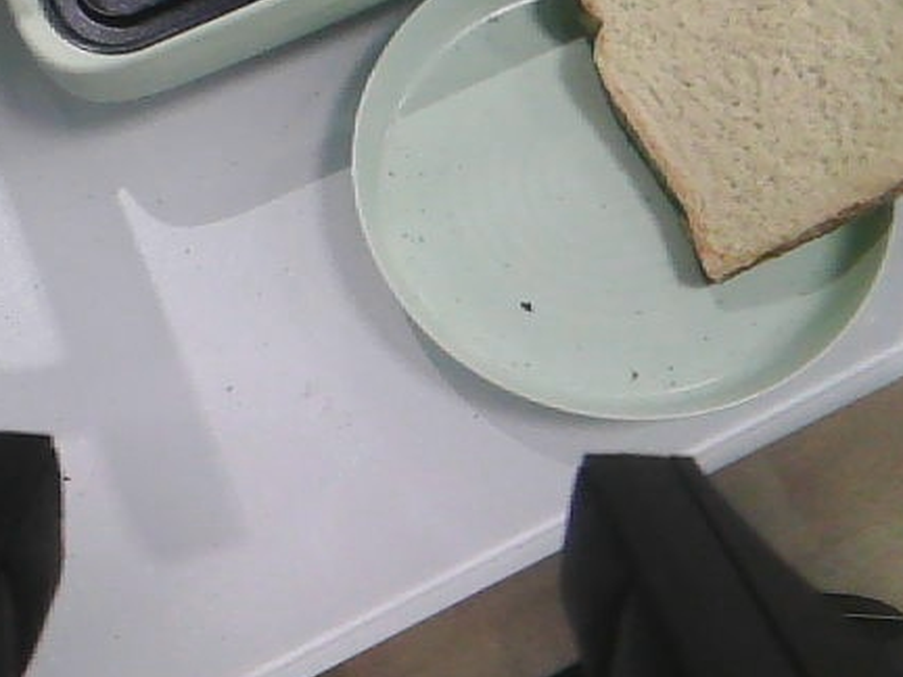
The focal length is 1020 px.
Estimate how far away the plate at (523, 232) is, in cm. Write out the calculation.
Real size ~ 17.9 cm
Edge pixels: (395, 35), (781, 381)
Apparent size = sqrt((781 - 395)**2 + (381 - 35)**2) = 518 px
Depth = focal length * real size / apparent size = 1020 * 17.9 / 518 = 35.2 cm
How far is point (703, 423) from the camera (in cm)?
34.7
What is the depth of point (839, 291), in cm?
35.0
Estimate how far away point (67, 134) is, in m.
0.395
